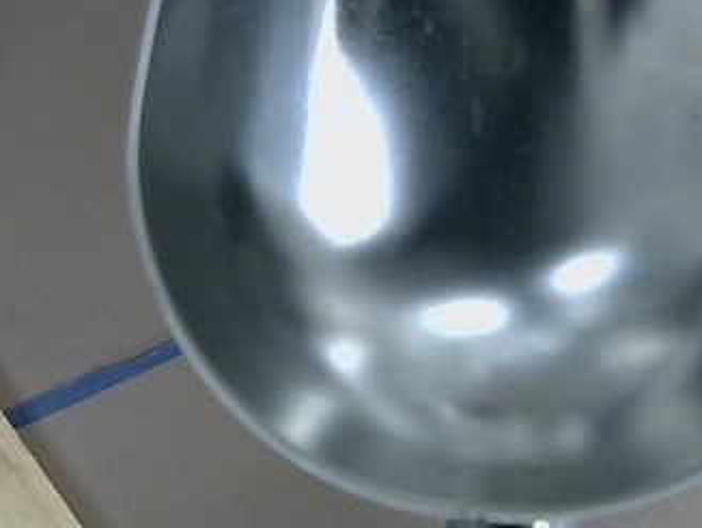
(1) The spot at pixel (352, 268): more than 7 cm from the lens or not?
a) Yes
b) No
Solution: a
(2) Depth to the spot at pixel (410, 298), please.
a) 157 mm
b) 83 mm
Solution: a
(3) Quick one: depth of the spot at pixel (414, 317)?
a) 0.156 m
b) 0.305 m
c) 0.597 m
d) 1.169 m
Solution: a
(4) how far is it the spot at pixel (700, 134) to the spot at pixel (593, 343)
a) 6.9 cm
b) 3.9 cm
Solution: b
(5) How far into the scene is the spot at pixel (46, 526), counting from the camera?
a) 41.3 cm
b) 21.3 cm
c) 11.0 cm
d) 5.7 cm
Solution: a
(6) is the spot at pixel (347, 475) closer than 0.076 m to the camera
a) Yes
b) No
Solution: b
